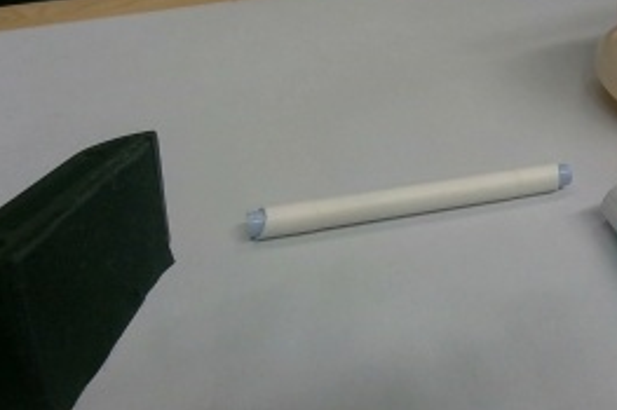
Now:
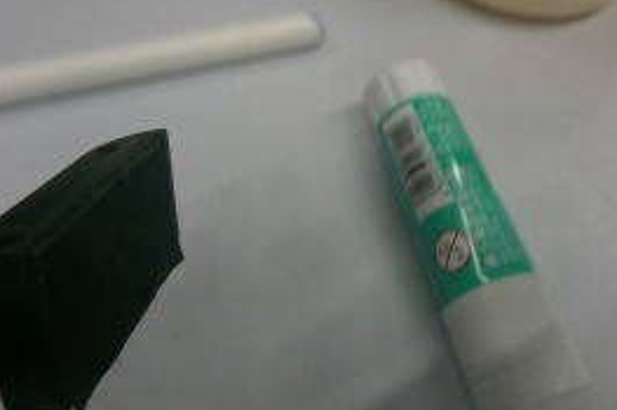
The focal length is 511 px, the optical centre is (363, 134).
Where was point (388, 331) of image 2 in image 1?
out of view
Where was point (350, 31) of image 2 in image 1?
[566, 156]
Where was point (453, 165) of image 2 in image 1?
out of view
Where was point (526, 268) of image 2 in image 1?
out of view
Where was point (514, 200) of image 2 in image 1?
out of view
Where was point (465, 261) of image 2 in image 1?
out of view
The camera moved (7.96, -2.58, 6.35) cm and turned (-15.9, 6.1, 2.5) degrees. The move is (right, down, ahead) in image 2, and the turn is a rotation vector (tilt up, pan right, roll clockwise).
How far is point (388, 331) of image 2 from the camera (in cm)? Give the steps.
In image 1: out of view, so can't triangulate
Estimated depth ≈ 13.2 cm
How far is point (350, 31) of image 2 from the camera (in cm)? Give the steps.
In image 1: (566, 156)
Lens distortion: small
With the camera's turn undone = (566, 156) rotated by (15.9, -6.1, -2.5) degrees = (508, 6)
Parallax in x = 508 - 350 = 158 px
Pixels from centre = 508 - 363 = 145 px
Depth = (focal length · move right - pixels from centre · move ahead) / parallax = (511 · 7.96 - 145 · 6.35) / 158 = (4067.56 - 920.75) / 158 = 3146.81 / 158 = 19.9 cm
